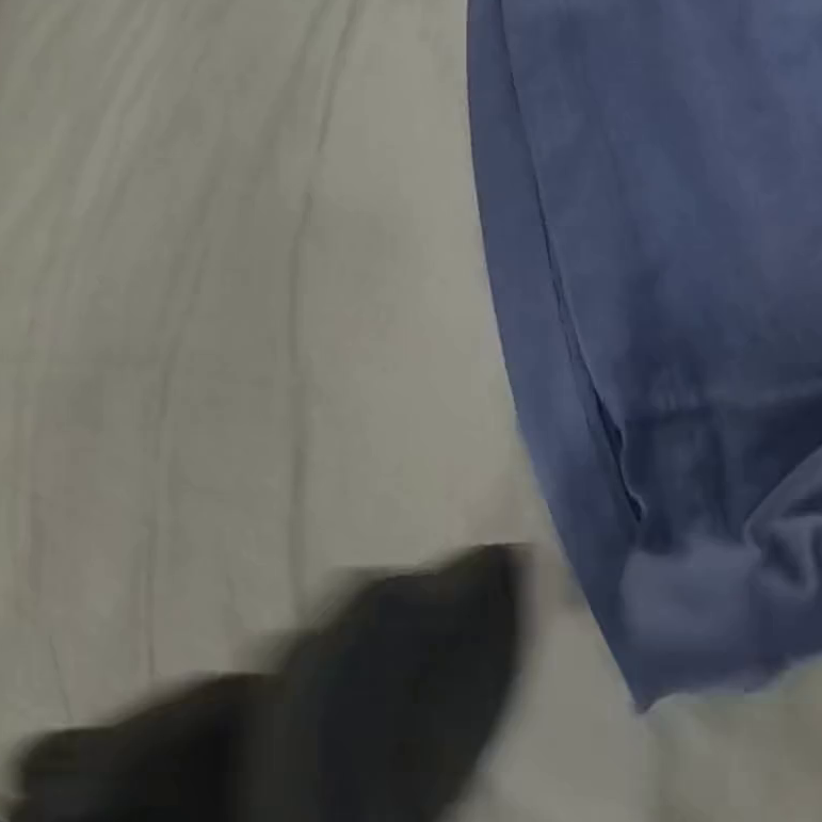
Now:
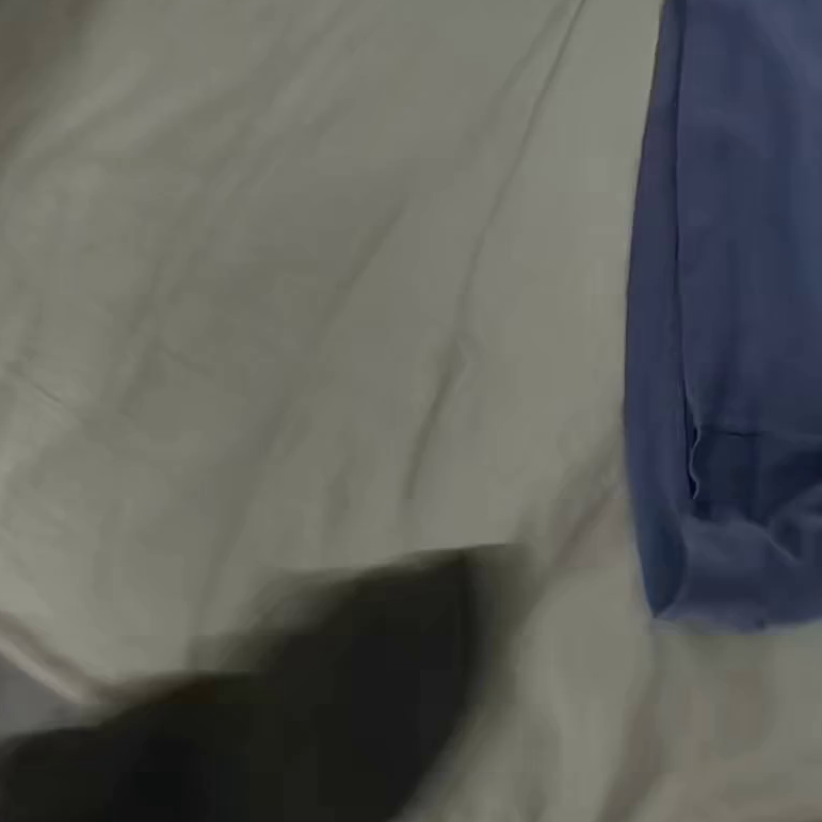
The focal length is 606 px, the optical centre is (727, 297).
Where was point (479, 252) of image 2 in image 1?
[297, 272]
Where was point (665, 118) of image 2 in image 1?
[490, 25]
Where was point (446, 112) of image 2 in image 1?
[237, 118]
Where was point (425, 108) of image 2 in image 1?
[216, 122]
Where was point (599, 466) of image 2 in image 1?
[507, 510]
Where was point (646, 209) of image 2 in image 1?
[486, 144]
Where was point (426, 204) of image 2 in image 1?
[233, 235]
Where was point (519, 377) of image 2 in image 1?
[378, 420]
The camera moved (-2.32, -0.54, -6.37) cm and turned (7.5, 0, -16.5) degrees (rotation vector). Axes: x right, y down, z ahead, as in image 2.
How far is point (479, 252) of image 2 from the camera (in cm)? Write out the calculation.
Match in image 1: (297, 272)
Lens distortion: too large to triangulate
Estimated depth ~ 20.1 cm
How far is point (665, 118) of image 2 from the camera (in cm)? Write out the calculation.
Match in image 1: (490, 25)
Lens distortion: too large to triangulate
Estimated depth ~ 23.6 cm
